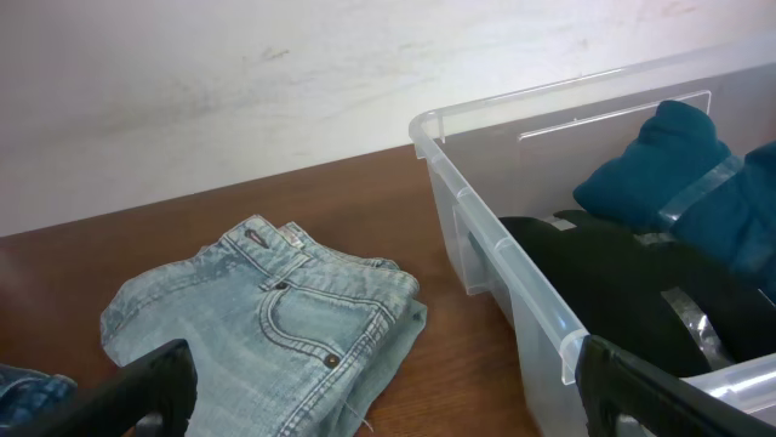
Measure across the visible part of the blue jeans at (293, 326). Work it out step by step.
Real size ≈ 25.7 cm
Edges: (101, 328), (423, 325)
Size in pixels = √((423 - 101)² + (328 - 325)²) = 322 px
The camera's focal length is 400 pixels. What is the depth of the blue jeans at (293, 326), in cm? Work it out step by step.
Depth = focal length · real size / size in pixels = 400 · 25.7 / 322 = 31.9 cm
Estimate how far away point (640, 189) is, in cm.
31.1
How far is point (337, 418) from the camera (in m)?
0.24
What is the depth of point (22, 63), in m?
0.50
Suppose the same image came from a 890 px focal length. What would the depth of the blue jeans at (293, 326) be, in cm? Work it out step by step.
Depth = focal length · real size / size in pixels = 890 · 25.7 / 322 = 71.0 cm
